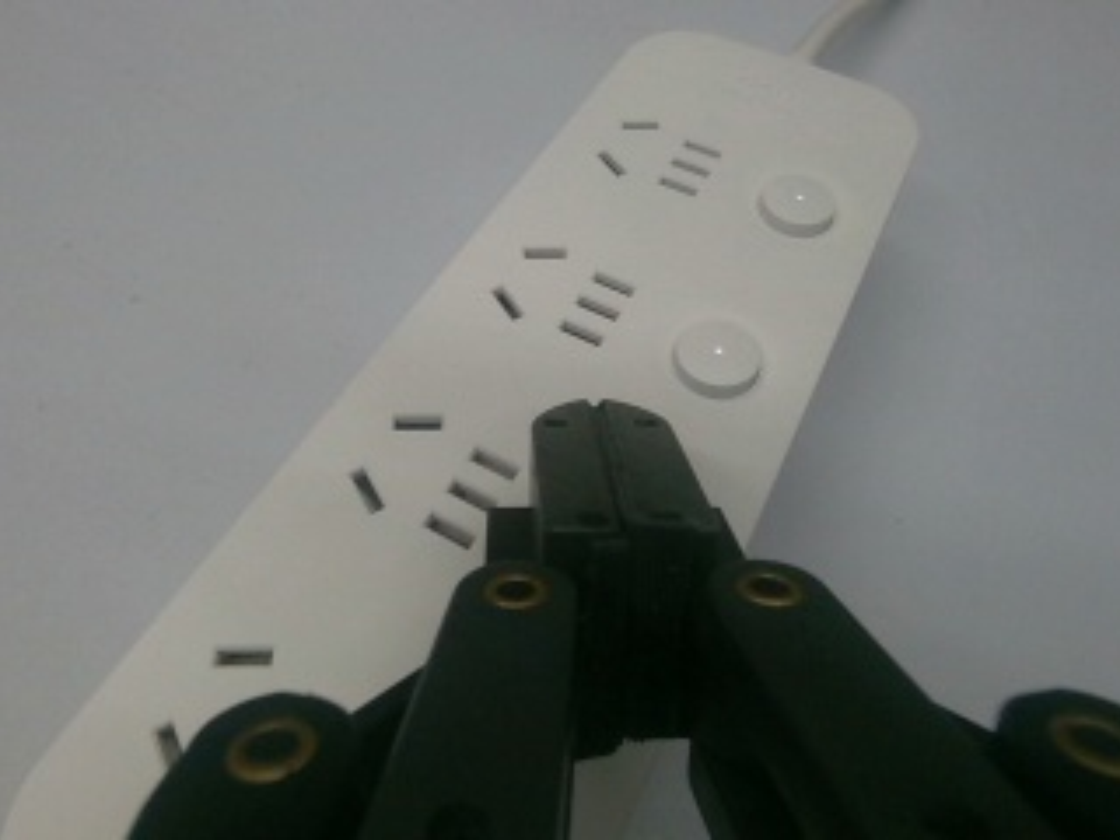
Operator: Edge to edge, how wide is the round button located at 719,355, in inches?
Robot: 0.5 inches.
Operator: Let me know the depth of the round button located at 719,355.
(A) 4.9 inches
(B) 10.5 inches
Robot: A
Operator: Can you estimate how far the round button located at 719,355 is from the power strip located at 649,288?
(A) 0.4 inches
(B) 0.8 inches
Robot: B
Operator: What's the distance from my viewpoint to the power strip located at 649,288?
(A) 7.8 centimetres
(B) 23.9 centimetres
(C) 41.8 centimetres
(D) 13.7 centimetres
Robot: D
